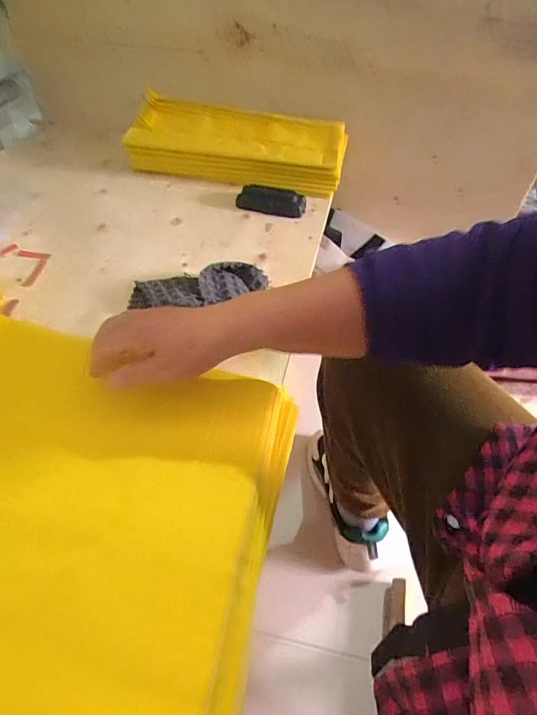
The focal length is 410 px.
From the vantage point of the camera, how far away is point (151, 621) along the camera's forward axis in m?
0.265

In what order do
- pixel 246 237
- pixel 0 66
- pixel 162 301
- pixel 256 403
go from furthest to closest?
pixel 0 66, pixel 246 237, pixel 162 301, pixel 256 403

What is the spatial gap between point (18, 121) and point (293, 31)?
2.154 feet

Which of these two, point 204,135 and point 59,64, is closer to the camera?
point 204,135

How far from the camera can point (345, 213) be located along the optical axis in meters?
0.866

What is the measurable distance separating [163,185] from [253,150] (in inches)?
6.67

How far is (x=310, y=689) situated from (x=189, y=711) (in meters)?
0.475

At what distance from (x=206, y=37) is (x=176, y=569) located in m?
0.827

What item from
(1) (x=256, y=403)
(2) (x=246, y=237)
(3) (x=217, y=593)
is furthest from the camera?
(2) (x=246, y=237)

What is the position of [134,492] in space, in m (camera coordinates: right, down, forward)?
(-0.102, 0.104, 0.313)

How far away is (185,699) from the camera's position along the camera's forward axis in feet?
0.807

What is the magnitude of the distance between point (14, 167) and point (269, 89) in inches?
19.46

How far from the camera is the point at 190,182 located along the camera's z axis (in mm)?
724

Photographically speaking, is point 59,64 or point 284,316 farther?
point 59,64

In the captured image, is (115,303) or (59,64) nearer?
(115,303)

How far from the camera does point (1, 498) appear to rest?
0.302 meters

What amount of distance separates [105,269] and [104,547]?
1.285 feet

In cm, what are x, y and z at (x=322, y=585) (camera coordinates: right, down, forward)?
(9.0, 38.5, 68.8)

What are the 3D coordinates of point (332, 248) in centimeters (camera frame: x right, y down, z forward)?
(12.9, -21.9, 82.2)

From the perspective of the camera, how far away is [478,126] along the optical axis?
2.479ft

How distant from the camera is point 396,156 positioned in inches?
31.04

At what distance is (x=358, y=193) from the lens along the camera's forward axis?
83.9 centimetres

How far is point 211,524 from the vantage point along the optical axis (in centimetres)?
30.2
